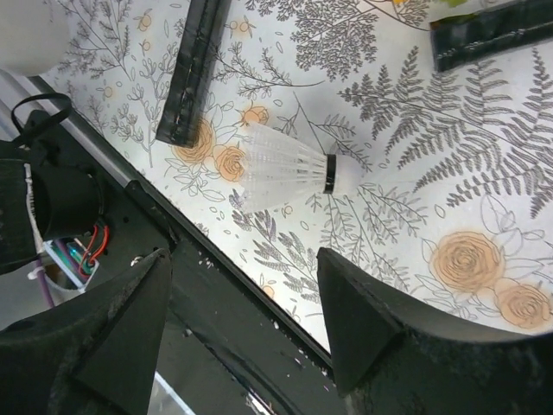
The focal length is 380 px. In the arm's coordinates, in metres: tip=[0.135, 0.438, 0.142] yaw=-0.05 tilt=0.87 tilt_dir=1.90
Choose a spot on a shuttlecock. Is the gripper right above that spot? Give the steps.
Shuttlecock: at (291, 172)
Spot straight below the gripper: (319, 222)
Error right in the image ≈ -0.020 m
Error up in the image ≈ 0.036 m
Image right, in the arm's axes = (cos(yaw), sin(yaw)) = (cos(-0.05), sin(-0.05)) = (0.999, -0.050)
Image up, in the arm's axes = (-sin(yaw), cos(yaw)) = (0.050, 0.999)
Move = error right × image right + error up × image up = -0.020 × (0.999, -0.050) + 0.036 × (0.050, 0.999) = (-0.018, 0.037) m
Goal = tip + move = (0.135, 0.438) + (-0.018, 0.037) = (0.117, 0.475) m
Length of the move = √((-0.018)² + 0.037²) = 0.041 m
Lined up (within 0.02 m)? 0.041 ≥ 0.02, so no
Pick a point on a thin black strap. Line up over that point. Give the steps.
Thin black strap: at (49, 123)
Spot straight below the gripper: (319, 222)
Error right in the image ≈ -0.226 m
Error up in the image ≈ 0.081 m
Image right, in the arm's axes = (cos(yaw), sin(yaw)) = (cos(-0.05), sin(-0.05)) = (0.999, -0.050)
Image up, in the arm's axes = (-sin(yaw), cos(yaw)) = (0.050, 0.999)
Move = error right × image right + error up × image up = -0.226 × (0.999, -0.050) + 0.081 × (0.050, 0.999) = (-0.222, 0.092) m
Goal = tip + move = (0.135, 0.438) + (-0.222, 0.092) = (-0.087, 0.530) m
Length of the move = √((-0.222)² + 0.092²) = 0.240 m
Lined up to begin with (within 0.02 m)? 0.240 ≥ 0.02, so no
